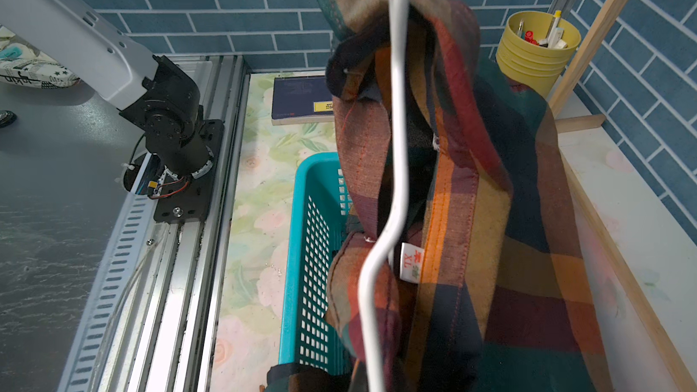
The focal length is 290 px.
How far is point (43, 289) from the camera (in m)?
0.36
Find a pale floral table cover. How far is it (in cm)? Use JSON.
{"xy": [276, 148], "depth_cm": 51.2}
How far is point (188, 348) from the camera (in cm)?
33.8
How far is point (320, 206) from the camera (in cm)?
37.8
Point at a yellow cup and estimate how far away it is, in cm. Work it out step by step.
Pixel: (531, 64)
Edge pixels: (505, 30), (565, 64)
Size in pixels = sqrt((565 - 505)**2 + (64 - 30)**2) = 69 px
Real size ~ 10.6 cm
Depth = focal length * real size / size in pixels = 290 * 10.6 / 69 = 44.6 cm
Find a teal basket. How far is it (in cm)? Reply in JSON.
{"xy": [310, 342], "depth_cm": 28.4}
